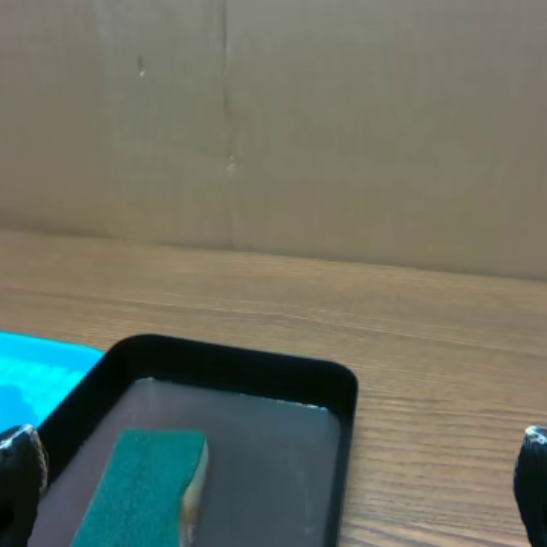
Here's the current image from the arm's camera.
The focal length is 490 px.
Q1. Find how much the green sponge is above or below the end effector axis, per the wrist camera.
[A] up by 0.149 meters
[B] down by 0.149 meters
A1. B

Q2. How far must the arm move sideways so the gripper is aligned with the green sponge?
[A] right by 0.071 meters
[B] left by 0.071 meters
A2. B

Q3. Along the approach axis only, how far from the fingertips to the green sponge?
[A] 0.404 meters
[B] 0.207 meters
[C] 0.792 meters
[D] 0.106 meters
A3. D

